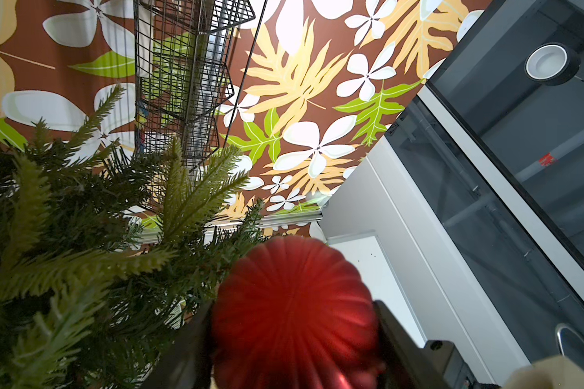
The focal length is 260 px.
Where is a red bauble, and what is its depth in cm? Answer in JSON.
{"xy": [293, 317], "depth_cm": 7.1}
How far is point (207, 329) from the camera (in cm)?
7.7
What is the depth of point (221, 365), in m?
0.069
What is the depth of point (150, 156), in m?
0.220
